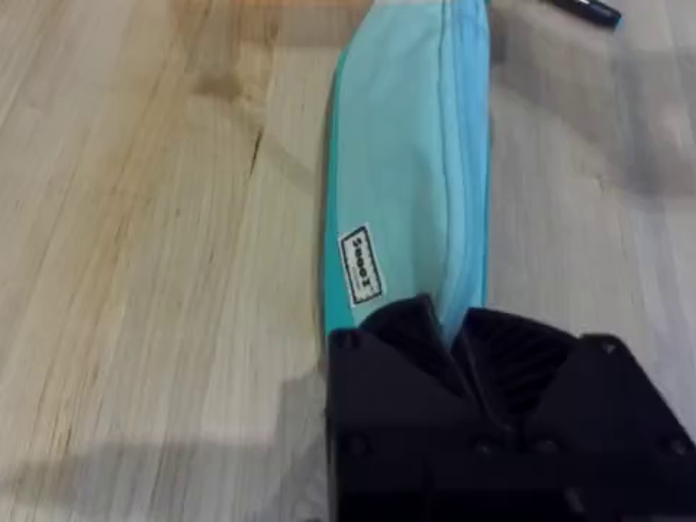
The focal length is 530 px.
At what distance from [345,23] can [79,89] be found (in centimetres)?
17.3

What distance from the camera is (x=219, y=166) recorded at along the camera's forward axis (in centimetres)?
29.4

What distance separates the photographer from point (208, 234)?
27.5 cm

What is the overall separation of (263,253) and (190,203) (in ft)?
0.16

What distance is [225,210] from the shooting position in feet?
0.93

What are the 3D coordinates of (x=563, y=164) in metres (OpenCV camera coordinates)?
(0.132, -0.059, 0.335)

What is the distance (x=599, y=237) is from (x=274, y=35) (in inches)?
9.25

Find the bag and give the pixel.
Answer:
[408, 160]

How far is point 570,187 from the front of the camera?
328 mm

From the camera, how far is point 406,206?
0.21 metres

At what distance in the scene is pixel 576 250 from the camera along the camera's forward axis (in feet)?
1.02

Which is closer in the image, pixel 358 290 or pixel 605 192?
pixel 358 290

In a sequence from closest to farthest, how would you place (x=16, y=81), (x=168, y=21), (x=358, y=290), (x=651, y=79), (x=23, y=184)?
(x=358, y=290)
(x=23, y=184)
(x=16, y=81)
(x=168, y=21)
(x=651, y=79)

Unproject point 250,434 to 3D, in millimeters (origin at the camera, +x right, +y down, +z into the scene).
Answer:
(-45, 79, 238)

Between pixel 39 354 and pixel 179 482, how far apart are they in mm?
88

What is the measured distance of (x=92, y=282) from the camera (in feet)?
0.83

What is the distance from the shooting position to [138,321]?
251mm

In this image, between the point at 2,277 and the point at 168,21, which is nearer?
the point at 2,277
